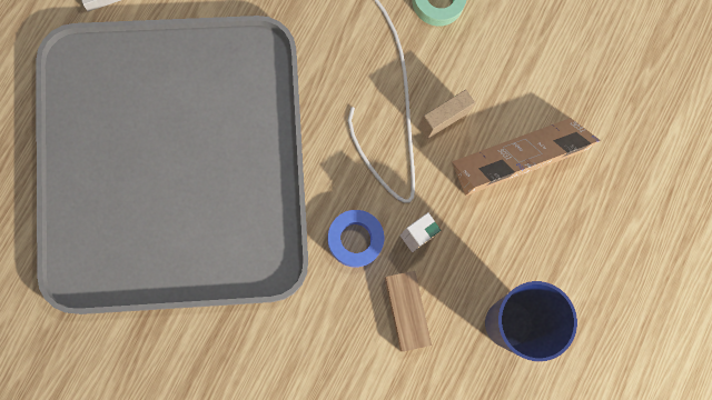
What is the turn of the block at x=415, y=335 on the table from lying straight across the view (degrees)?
78
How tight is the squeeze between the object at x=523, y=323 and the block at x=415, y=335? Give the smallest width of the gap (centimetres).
5.8
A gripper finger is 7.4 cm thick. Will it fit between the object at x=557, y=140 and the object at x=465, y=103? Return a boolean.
false
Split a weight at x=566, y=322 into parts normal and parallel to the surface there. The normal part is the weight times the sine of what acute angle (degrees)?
6
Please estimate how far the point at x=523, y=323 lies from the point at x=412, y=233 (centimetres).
15.9
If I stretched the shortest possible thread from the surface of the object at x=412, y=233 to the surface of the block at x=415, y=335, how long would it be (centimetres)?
2.0
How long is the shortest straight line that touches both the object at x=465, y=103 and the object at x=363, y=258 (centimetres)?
10.4
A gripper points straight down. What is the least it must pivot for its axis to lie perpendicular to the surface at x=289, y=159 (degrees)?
0
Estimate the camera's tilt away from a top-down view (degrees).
10
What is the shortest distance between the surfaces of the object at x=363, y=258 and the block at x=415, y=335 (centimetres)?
2.1
